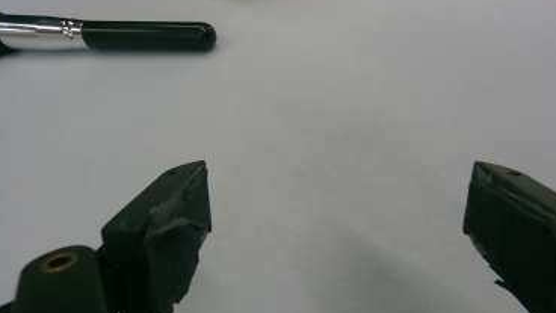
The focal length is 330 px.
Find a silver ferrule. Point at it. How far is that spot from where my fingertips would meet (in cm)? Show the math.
Where the fingertips would meet: at (332, 183), depth ≈ 11.2 cm
Silver ferrule: at (27, 32), depth ≈ 19.8 cm
Ahead = object depth - fingertip depth = 19.8 - 11.2 = 8.6 cm
Right of the fingertips ≈ -17.8 cm
Down from the fingertips ≈ -8.7 cm
Total distance = sqrt(ahead^2 + right^2 + down^2) = sqrt(8.6^2 + (-17.8)^2 + (-8.7)^2) = 21.6 cm
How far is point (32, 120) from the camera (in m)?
0.180
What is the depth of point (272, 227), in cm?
14.3
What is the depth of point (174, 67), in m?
0.201
